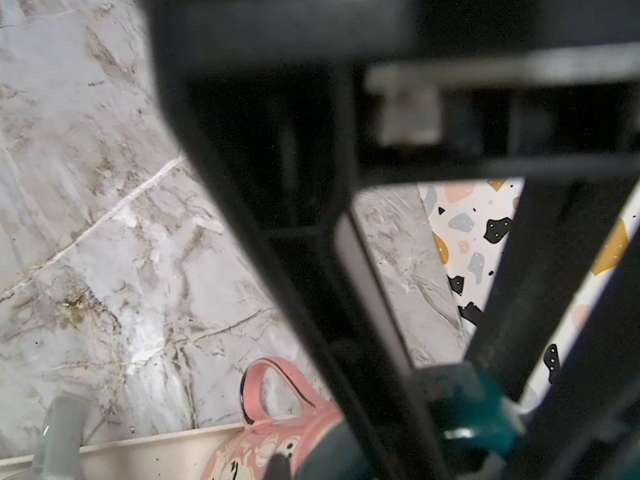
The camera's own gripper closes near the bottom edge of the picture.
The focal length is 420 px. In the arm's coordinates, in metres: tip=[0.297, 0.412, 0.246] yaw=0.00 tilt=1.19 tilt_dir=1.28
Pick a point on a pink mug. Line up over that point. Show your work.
Pink mug: pixel (288, 435)
Going straight down, the gripper lands at: (301, 476)
Offset right in the image ≈ 0.075 m (measured in the arm's xy plane; from this camera angle, the point appears left of the landing spot)
Offset up in the image ≈ 0.038 m
Image right, in the arm's axes = (cos(yaw), sin(yaw)) = (cos(0.00), sin(0.00)) = (1.000, 0.000)
Image up, in the arm's axes = (-sin(yaw), cos(yaw)) = (0.000, 1.000)
Move = offset right · image right + offset up · image up = 0.075 · (1.000, 0.000) + 0.038 · (0.000, 1.000) = (0.075, 0.038) m
Target = tip + move = (0.297, 0.412) + (0.075, 0.038) = (0.372, 0.450) m
Length of the move = √(0.075² + 0.038²) = 0.084 m
Lined up to begin with (within 0.02 m)? 0.084 ≥ 0.02, so no
